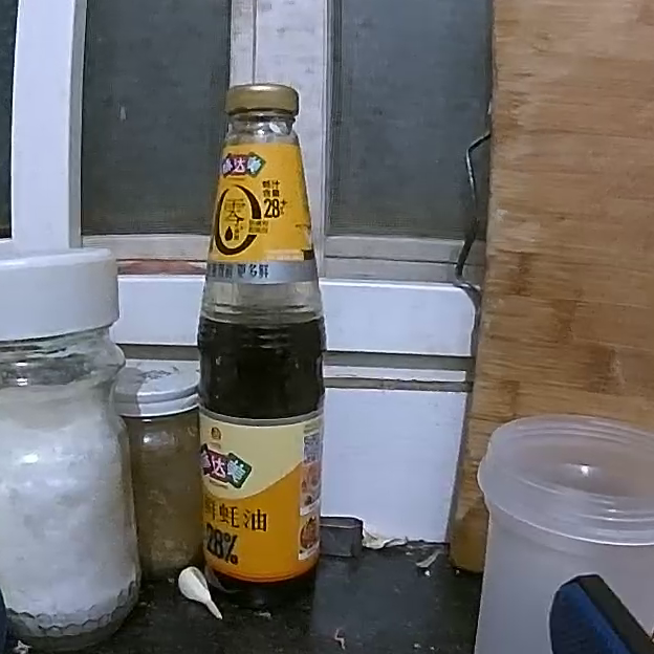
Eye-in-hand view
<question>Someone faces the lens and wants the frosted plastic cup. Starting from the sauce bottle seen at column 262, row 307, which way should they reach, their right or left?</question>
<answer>left</answer>
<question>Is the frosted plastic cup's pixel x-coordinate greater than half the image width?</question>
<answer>yes</answer>
